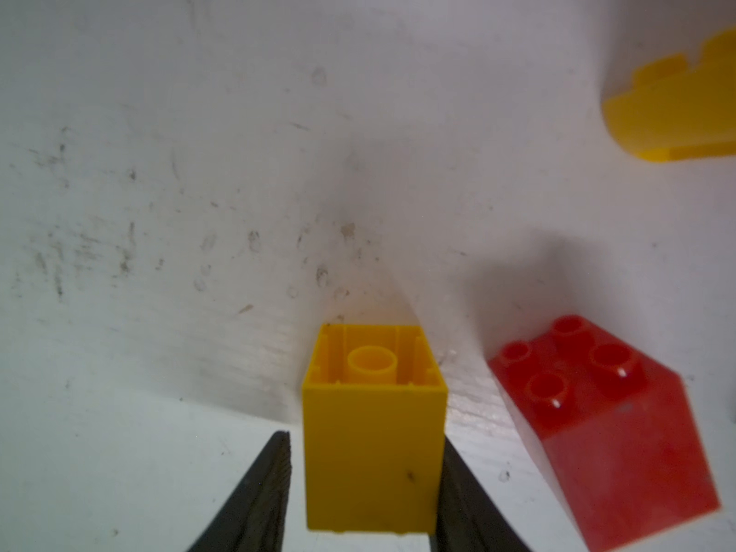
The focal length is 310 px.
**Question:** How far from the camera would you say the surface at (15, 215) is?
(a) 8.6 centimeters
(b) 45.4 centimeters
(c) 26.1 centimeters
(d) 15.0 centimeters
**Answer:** a

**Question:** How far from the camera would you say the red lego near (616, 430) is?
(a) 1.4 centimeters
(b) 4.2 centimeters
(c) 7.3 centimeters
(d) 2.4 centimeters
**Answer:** c

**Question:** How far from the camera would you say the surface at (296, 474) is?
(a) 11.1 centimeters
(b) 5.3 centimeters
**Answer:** a

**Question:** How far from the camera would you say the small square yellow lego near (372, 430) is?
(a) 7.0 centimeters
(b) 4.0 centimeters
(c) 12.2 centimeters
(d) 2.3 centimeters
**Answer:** a

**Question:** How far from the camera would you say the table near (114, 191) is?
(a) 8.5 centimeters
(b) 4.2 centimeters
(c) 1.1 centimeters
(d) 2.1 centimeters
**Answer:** a

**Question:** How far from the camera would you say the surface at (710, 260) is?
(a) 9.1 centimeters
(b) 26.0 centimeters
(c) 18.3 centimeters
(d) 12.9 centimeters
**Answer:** a

